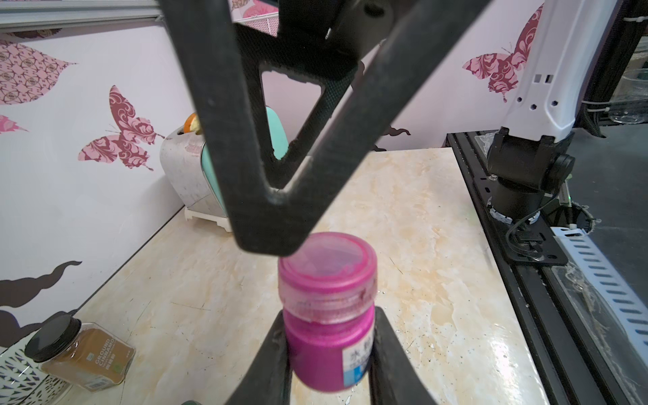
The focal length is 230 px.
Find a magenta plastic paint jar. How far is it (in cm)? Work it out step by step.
Position in the image: (327, 276)
Edge pixels: (283, 312), (374, 312)
Apparent size = 374 − 283 = 91 px
True size ≈ 2.9 cm
Depth = focal length × true size ÷ apparent size = 230 × 2.9 ÷ 91 = 7.3 cm
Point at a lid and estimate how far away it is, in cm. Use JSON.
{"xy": [59, 325], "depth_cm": 26.6}
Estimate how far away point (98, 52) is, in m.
0.49
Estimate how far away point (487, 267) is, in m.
0.34
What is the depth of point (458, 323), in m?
0.28
